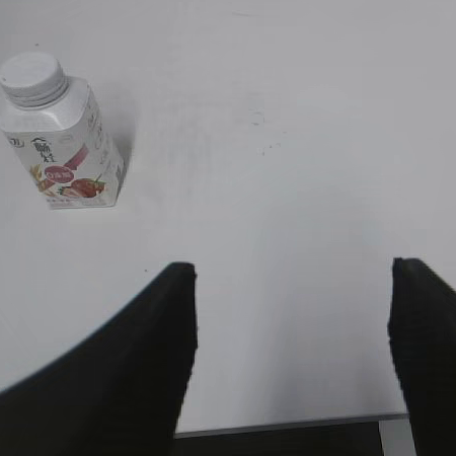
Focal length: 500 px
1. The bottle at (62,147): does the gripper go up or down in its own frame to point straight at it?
Down
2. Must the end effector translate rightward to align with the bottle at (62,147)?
Nope
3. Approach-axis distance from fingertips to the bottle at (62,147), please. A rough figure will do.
Approx. 0.25 metres
